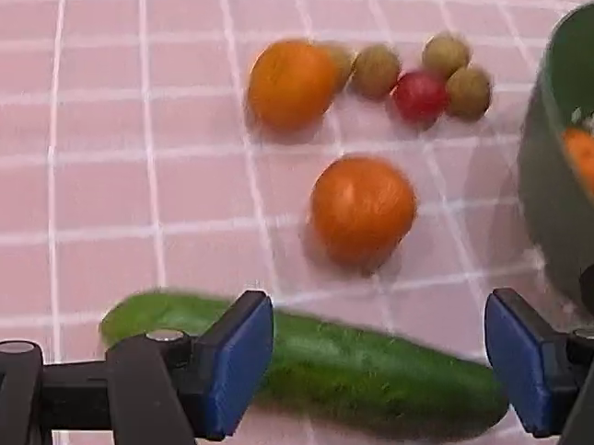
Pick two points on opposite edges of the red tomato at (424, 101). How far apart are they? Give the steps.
True span: about 2.9 cm
Opposite edges: (396, 83), (443, 114)
Apparent span = sqrt((443 - 396)^2 + (114 - 83)^2) = 56 px
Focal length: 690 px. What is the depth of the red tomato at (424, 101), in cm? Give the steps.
Distance = focal length * true span / apparent span = 690 * 2.9 / 56 = 35.7 cm
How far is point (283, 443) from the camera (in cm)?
24.9
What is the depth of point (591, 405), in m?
0.080
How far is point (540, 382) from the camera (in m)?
0.101
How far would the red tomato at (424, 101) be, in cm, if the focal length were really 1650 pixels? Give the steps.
Distance = focal length * true span / apparent span = 1650 * 2.9 / 56 = 85.4 cm
